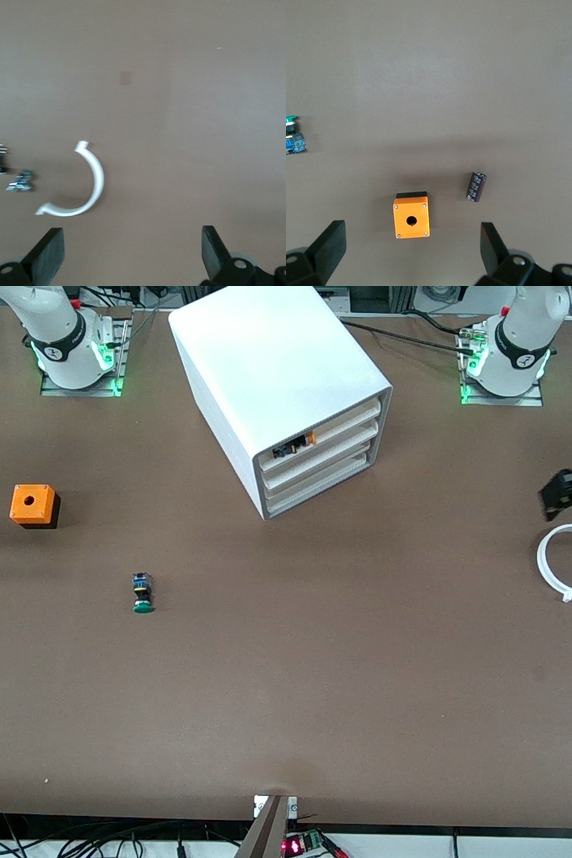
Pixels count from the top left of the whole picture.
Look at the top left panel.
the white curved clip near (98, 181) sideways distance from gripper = 102 millimetres to the left
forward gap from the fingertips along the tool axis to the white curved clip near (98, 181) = 354 millimetres
